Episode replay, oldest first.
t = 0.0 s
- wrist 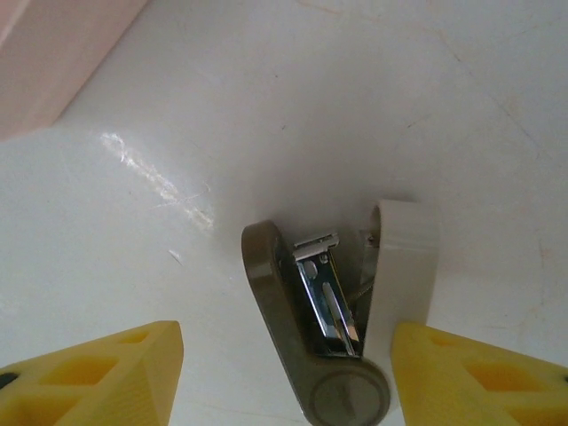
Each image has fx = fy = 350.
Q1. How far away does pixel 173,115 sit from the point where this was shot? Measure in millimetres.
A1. 106 mm

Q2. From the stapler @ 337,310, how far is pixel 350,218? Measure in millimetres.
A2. 28 mm

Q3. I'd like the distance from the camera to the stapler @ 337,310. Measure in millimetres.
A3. 97 mm

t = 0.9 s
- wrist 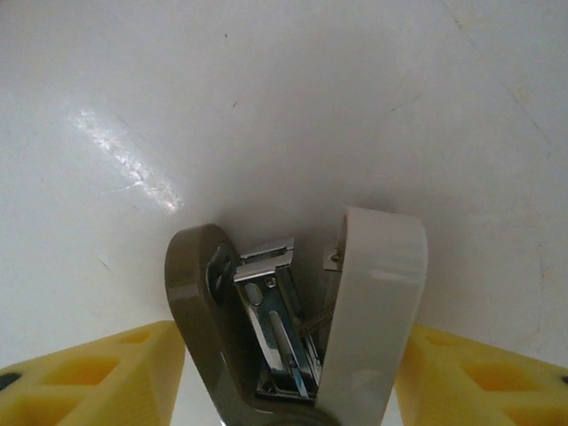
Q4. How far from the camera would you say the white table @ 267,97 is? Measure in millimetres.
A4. 79 mm

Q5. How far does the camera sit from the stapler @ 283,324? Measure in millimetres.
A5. 73 mm

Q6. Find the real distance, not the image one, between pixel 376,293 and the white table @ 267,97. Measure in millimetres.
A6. 48 mm

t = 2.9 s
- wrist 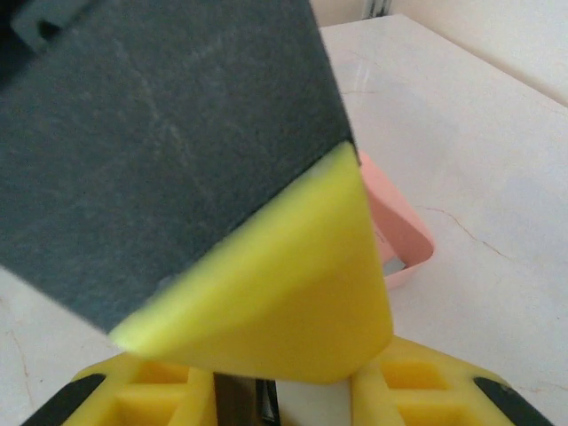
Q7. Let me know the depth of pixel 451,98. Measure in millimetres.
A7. 466 mm

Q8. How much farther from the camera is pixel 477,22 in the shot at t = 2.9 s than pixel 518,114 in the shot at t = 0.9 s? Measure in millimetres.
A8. 474 mm

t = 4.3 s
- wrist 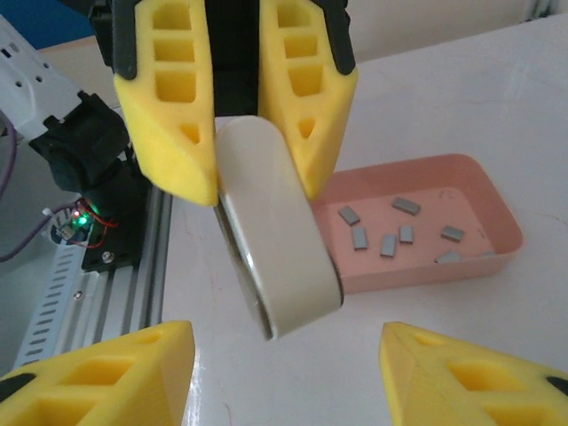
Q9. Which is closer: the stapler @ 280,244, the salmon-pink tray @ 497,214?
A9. the stapler

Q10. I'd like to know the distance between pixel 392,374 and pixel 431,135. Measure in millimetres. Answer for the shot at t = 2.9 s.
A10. 396 mm

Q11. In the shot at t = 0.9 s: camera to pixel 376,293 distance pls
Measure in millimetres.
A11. 65 mm

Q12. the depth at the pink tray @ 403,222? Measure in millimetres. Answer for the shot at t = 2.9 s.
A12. 280 mm

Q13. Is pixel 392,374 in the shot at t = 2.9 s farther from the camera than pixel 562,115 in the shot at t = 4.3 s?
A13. nope

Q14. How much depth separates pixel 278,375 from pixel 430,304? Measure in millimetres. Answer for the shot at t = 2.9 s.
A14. 219 mm

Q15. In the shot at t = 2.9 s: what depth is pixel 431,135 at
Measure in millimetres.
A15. 411 mm

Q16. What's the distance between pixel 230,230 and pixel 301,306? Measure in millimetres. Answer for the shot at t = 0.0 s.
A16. 35 mm

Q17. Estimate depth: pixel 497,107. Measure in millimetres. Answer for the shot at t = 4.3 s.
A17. 473 mm

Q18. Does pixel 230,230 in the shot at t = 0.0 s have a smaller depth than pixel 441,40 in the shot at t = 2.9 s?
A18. yep

